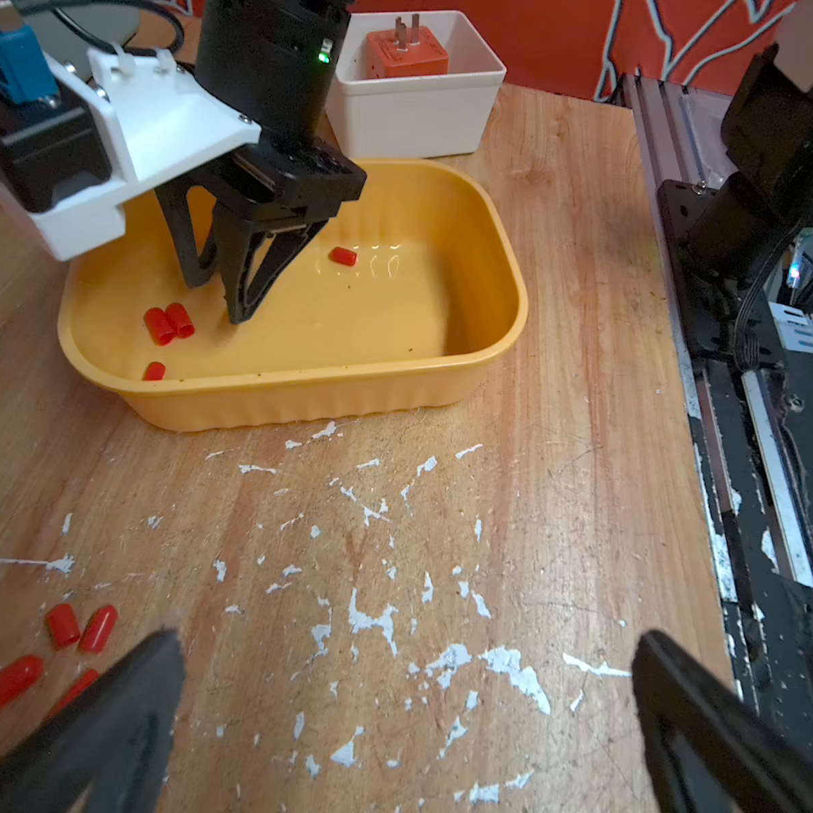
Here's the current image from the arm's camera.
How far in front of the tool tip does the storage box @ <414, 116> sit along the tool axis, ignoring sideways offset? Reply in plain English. The approach depth from the fingertips to the storage box @ <414, 116> is about 0.390 meters.
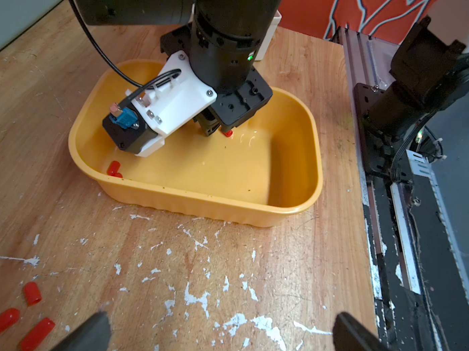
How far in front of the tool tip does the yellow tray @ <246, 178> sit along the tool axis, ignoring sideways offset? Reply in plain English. The approach depth from the fingertips to the yellow tray @ <246, 178> is about 0.207 meters.
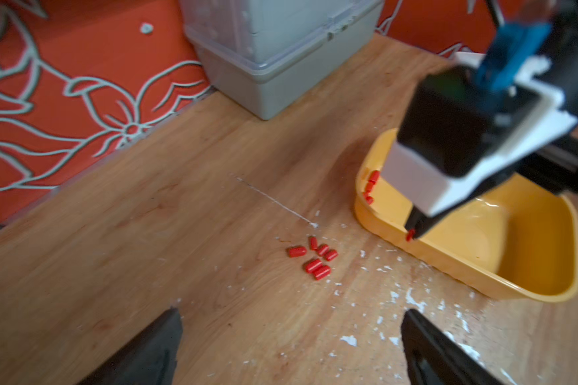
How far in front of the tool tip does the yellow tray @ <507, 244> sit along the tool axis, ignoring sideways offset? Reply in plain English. The approach depth from the fingertips to the yellow tray @ <507, 244> is about 0.186 meters.
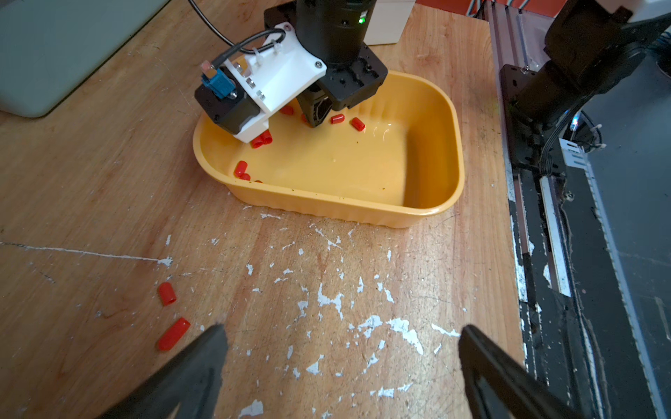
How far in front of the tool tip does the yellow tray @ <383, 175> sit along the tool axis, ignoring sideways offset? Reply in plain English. The approach depth from the fingertips to the yellow tray @ <383, 175> is about 0.205 meters.
